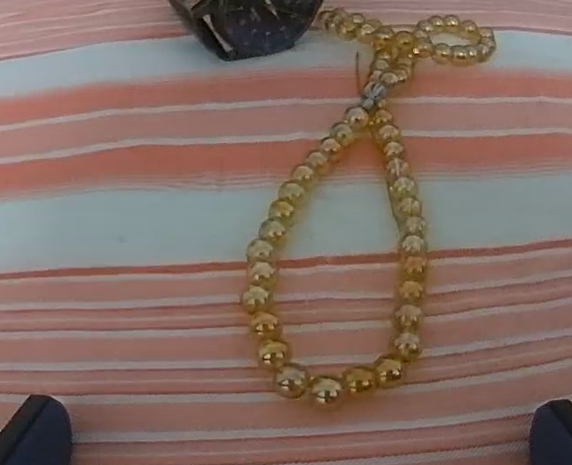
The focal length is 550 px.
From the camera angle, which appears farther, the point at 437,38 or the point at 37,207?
the point at 437,38

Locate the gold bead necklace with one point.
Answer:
(339, 230)

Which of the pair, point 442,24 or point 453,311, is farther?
point 442,24

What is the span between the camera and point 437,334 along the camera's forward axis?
4.77 inches

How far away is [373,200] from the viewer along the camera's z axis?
146 mm

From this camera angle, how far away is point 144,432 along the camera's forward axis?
0.108 metres

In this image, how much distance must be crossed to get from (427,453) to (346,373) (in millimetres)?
25

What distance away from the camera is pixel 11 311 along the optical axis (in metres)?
0.127

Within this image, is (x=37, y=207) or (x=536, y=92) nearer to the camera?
(x=37, y=207)

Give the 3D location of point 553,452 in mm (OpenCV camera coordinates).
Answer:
(51, 42, 90)

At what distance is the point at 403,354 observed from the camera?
0.117m

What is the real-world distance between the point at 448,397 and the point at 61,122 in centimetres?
14.4

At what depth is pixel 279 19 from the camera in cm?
17.9

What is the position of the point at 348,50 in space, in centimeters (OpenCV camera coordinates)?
(2.2, -6.6, 18.9)

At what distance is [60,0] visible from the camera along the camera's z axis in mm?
225

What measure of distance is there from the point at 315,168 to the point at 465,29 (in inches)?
3.88

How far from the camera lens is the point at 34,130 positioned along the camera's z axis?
0.168 m

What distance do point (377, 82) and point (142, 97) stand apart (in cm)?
7.8
